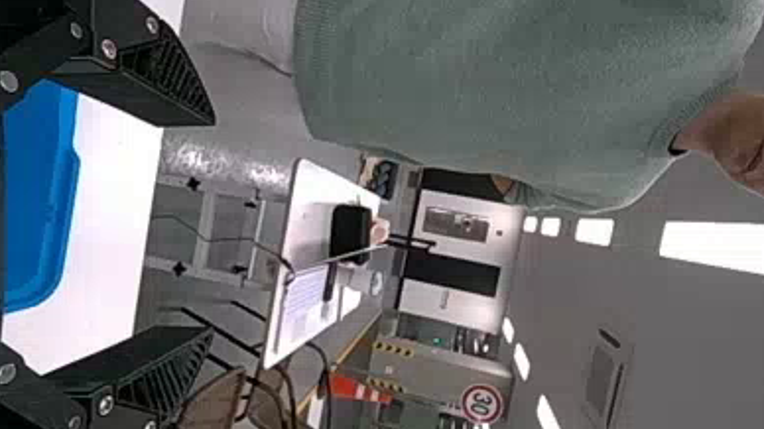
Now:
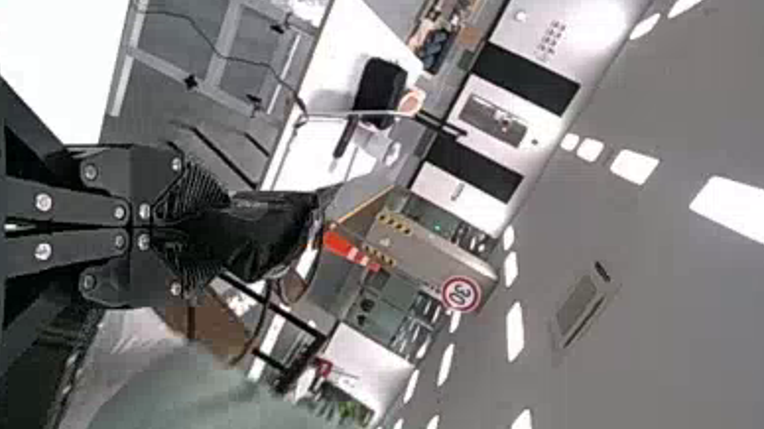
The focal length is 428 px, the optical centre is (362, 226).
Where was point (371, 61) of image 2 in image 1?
[336, 210]
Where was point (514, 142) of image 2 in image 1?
[481, 238]
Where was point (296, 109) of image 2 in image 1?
[283, 269]
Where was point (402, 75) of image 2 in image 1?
[367, 214]
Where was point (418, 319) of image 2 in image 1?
out of view
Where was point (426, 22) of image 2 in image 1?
[370, 159]
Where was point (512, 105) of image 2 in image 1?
[467, 206]
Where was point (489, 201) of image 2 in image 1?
[477, 300]
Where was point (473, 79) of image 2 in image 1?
[425, 194]
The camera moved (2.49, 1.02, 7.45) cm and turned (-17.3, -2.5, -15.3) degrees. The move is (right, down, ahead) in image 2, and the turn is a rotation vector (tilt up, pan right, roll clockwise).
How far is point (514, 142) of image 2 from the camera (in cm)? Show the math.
In image 1: (481, 238)
Lens distortion: small
Corrected for the turn = (481, 238) rotated by (17.3, 2.5, 15.3) degrees = (515, 142)
Disparity in x = 515 - 514 = 1 px, too small to triangulate
Depth by eye: about 903.9 cm
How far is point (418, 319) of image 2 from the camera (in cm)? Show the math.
In image 1: out of view, so can't triangulate
Depth by eye: about 907.0 cm
